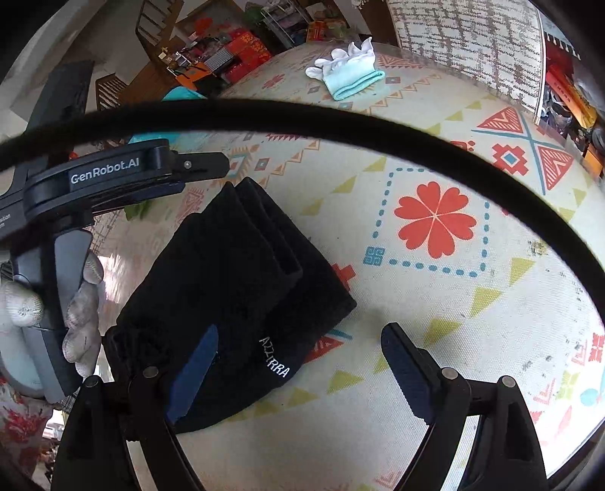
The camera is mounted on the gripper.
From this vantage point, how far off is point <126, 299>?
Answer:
approx. 35.3 cm
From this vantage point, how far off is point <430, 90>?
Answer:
approx. 16.7 cm
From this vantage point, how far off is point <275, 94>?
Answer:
approx. 32.7 cm
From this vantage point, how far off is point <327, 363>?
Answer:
approx. 13.4 cm
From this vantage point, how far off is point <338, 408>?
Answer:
approx. 11.9 cm
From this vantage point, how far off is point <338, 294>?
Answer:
approx. 13.6 cm
